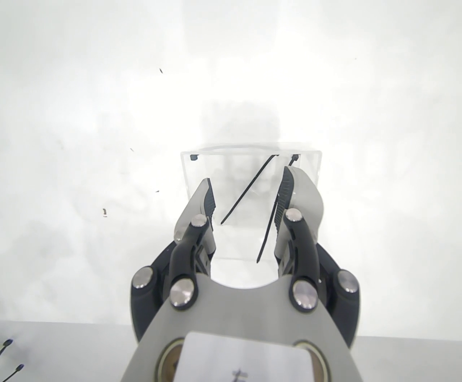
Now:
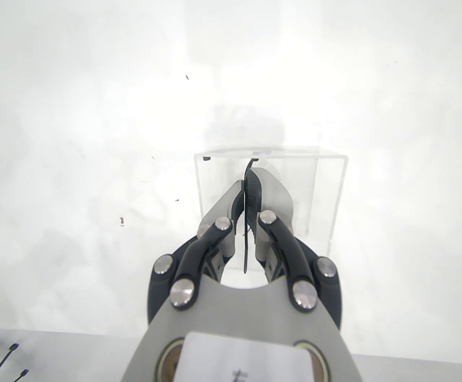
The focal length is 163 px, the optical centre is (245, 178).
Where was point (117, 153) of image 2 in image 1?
[96, 145]
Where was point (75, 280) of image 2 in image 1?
[62, 271]
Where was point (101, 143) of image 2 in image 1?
[80, 135]
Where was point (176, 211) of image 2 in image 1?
[157, 202]
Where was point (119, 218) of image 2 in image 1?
[101, 209]
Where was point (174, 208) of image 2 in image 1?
[155, 198]
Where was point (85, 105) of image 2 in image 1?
[62, 97]
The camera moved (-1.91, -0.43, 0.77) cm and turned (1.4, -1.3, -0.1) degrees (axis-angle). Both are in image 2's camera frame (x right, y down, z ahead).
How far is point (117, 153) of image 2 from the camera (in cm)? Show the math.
Match in image 1: (96, 145)
Lens distortion: small
Without the rotation = (96, 145) rotated by (-1.4, 1.3, 0.1) degrees = (103, 149)
Parallax in x = 103 - 117 = -14 px
Pixels from centre = 103 - 245 = -142 px
Depth = (focal length * move right - pixels from centre * move ahead) / parallax = (163 * (-1.91) - (-142) * 0.77) / (-14) = (-311.33 - (-109.34)) / (-14) = -201.99 / (-14) = 14.4 cm
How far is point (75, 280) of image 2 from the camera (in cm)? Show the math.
Match in image 1: (62, 271)
Lens distortion: small
Without the rotation = (62, 271) rotated by (-1.4, 1.3, 0.1) degrees = (68, 274)
Parallax in x = 68 - 75 = -7 px, too small to triangulate
Depth by eye ≈ 22.3 cm
